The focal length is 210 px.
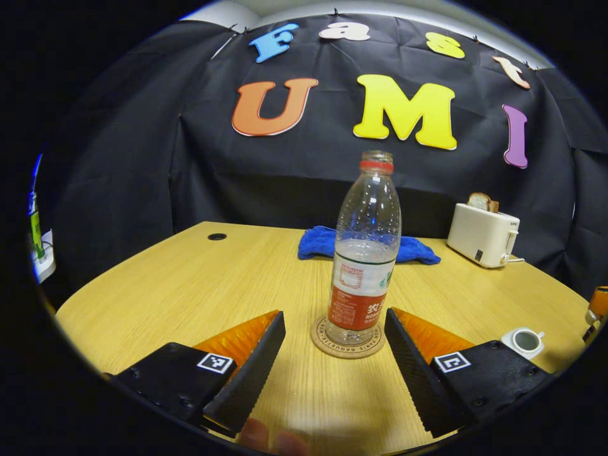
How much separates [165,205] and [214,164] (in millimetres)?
289

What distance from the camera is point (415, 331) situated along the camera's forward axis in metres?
0.096

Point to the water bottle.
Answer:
(365, 253)

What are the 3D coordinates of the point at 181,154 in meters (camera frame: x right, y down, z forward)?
(-0.476, -0.310, 0.616)

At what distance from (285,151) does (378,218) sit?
49.1 cm

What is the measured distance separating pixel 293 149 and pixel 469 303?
0.599 meters

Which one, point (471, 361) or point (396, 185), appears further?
point (396, 185)

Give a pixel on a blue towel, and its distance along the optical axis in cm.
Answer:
[321, 244], 46.7 cm

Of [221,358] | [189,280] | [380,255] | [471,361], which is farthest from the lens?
[189,280]

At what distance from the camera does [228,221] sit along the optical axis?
672 mm

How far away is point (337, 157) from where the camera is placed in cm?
54.3

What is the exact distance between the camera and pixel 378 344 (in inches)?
6.96

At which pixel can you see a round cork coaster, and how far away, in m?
[347,351], 0.170 m

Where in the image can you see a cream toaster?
(483, 234)

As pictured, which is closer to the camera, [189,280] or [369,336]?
[369,336]

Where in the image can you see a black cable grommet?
(217,237)

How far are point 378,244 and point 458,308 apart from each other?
0.765 ft

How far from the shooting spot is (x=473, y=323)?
0.593 ft

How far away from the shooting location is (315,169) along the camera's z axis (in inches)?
22.11

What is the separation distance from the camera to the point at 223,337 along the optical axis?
0.327 feet

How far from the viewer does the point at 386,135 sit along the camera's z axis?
50.5cm

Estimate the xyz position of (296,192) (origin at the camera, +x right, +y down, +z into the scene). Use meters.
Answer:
(-0.025, -0.120, 0.592)
